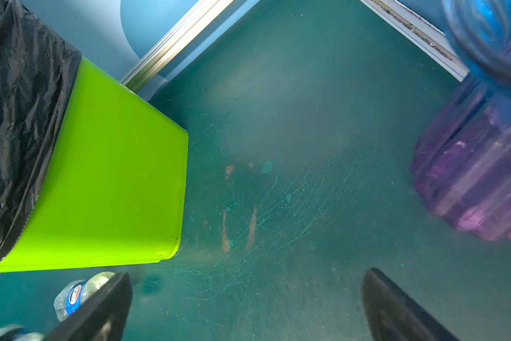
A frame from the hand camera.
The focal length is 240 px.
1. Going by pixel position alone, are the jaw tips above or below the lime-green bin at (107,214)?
below
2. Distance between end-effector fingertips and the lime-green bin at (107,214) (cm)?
24.5
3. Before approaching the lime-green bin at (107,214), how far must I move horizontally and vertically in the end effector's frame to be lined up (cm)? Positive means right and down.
-15.4, 10.3
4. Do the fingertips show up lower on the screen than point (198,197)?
yes
